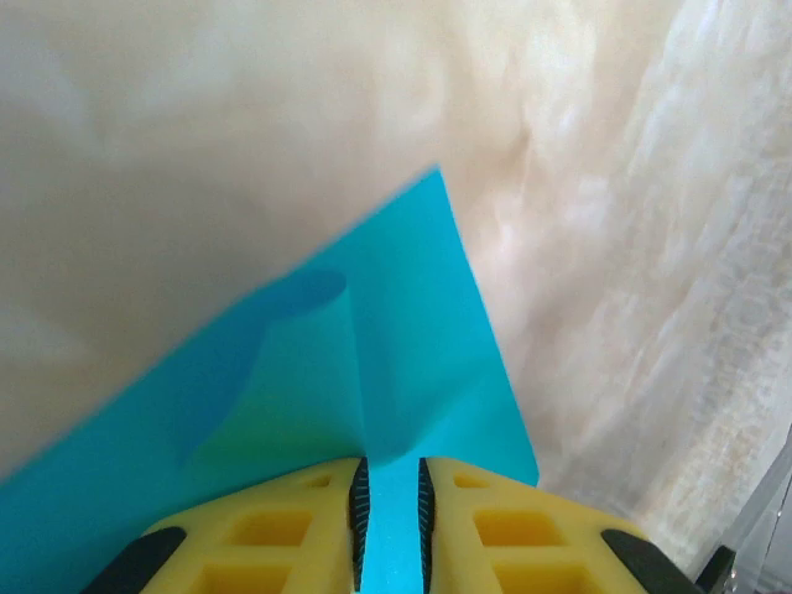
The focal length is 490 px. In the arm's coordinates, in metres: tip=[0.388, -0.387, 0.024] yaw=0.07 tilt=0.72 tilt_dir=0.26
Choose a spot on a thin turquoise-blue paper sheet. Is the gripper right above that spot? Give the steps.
Thin turquoise-blue paper sheet: at (364, 353)
Where the gripper would land: (378, 467)
Offset right in the image ~ -0.003 m
Offset up in the image ~ 0.026 m
Image right, in the arm's axes = (cos(yaw), sin(yaw)) = (cos(0.07), sin(0.07)) = (0.998, 0.070)
Image up, in the arm's axes = (-sin(yaw), cos(yaw)) = (-0.070, 0.998)
Move = offset right * image right + offset up * image up = -0.003 * (0.998, 0.070) + 0.026 * (-0.070, 0.998) = (-0.005, 0.026) m
Target = tip + move = (0.388, -0.387) + (-0.005, 0.026) = (0.383, -0.361) m
Distance to move = sqrt((-0.005)**2 + 0.026**2) = 0.026 m
Lined up (within 0.02 m)? 0.026 >= 0.02, so no
